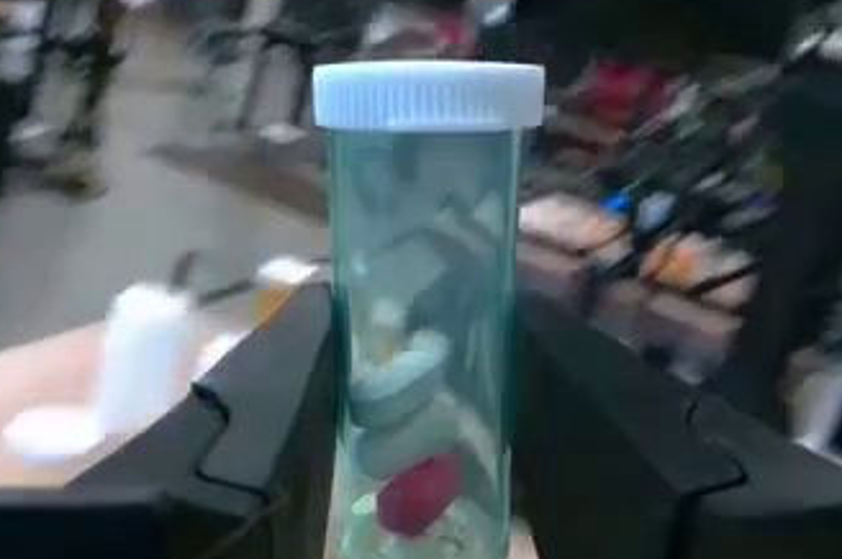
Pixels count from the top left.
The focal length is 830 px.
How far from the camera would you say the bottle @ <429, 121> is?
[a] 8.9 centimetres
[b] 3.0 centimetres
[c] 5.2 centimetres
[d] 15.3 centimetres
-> [a] 8.9 centimetres
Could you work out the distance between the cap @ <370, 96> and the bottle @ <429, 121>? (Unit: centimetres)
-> 0.7 centimetres
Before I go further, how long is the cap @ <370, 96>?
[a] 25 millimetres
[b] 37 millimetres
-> [a] 25 millimetres
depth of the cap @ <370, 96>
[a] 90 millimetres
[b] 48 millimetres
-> [a] 90 millimetres
